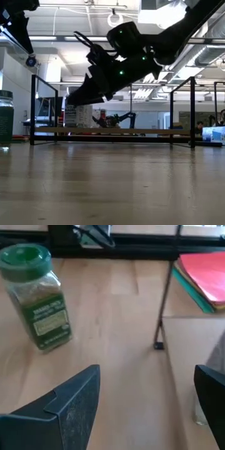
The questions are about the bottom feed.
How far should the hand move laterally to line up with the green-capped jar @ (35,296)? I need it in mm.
left: 94 mm
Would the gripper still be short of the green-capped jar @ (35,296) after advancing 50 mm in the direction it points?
yep
